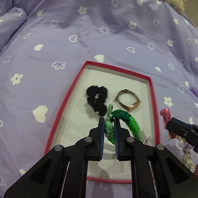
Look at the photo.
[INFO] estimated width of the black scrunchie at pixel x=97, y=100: 4.1 centimeters
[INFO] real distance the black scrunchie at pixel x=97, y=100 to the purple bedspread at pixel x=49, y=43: 29.9 centimeters
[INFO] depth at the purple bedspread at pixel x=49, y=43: 28.6 centimeters
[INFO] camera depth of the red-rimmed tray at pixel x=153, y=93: 25.9 centimeters
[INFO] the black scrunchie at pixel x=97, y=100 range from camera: 20.9 centimeters
